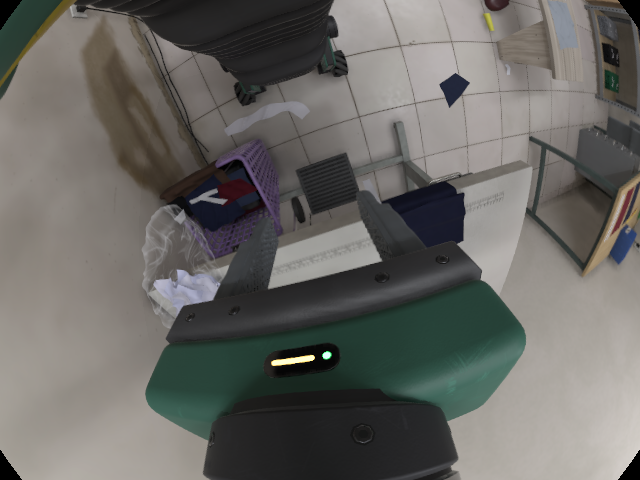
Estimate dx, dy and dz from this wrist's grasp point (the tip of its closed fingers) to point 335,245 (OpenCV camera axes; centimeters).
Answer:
(3.4, 2.9, 26.5)

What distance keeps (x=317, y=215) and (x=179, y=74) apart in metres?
1.06

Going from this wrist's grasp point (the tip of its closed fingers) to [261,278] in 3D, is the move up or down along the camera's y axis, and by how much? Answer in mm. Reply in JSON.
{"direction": "down", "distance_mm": 41}

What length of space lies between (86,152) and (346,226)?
0.73m

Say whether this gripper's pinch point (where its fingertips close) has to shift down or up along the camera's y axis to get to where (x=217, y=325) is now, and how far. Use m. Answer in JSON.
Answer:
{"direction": "down", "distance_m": 0.047}

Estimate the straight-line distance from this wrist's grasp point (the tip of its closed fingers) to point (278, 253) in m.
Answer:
0.28

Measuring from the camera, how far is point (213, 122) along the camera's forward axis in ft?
3.02

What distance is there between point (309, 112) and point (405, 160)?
528mm

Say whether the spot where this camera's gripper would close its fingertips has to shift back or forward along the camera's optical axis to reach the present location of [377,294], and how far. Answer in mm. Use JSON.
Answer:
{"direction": "back", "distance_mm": 122}

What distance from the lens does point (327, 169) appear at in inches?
41.92

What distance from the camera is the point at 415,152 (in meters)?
1.09

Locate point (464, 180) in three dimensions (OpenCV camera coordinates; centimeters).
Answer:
(29.9, -12.3, 40.1)

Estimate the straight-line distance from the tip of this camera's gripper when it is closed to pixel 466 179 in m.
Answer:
0.39

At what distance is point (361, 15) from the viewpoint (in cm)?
65.7

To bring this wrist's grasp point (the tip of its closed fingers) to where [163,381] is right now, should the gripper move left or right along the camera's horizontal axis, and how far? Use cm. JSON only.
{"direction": "left", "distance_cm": 4.3}

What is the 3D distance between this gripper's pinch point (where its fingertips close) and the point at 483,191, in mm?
412

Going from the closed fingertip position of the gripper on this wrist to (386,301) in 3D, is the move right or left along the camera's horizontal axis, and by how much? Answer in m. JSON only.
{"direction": "right", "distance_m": 0.021}

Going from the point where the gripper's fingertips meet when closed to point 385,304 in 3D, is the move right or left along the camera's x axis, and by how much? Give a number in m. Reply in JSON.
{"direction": "right", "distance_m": 0.021}

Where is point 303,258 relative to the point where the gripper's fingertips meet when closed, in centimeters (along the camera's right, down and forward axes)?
(-3.0, 5.6, 28.0)

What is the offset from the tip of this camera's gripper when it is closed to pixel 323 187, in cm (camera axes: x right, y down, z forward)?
(2.0, -23.5, 90.9)
